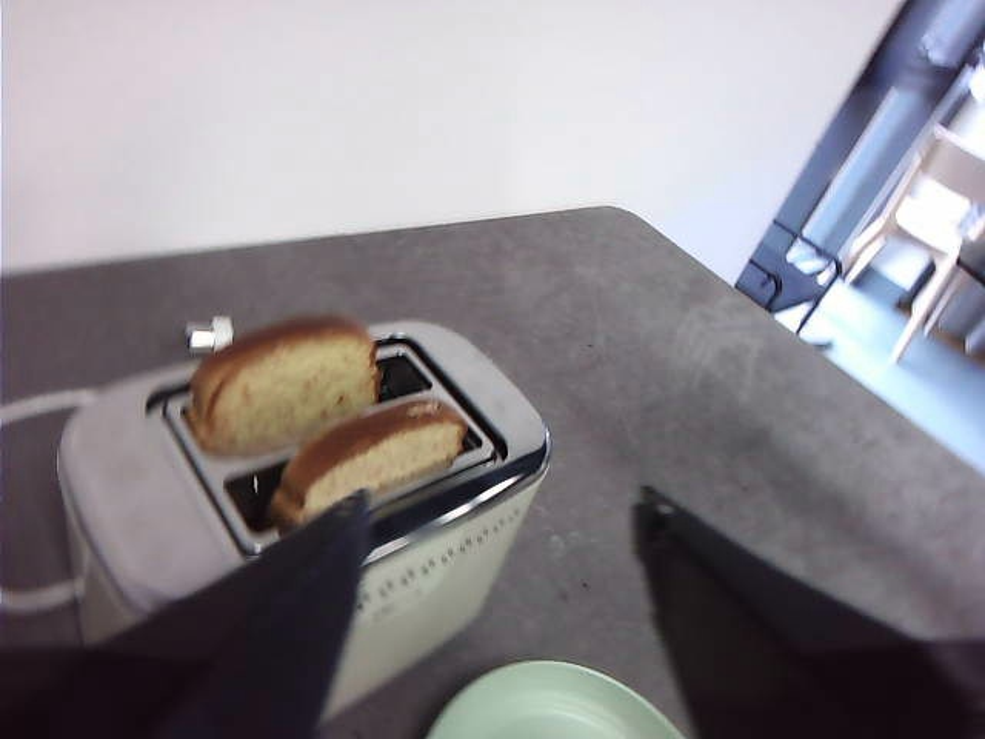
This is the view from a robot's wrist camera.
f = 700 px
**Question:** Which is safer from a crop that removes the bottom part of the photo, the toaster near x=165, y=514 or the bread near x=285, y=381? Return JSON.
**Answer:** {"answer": "the bread"}

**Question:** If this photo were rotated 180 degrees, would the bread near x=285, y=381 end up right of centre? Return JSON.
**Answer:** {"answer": "yes"}

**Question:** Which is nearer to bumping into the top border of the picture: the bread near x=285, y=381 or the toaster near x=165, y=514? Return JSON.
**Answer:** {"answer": "the bread"}

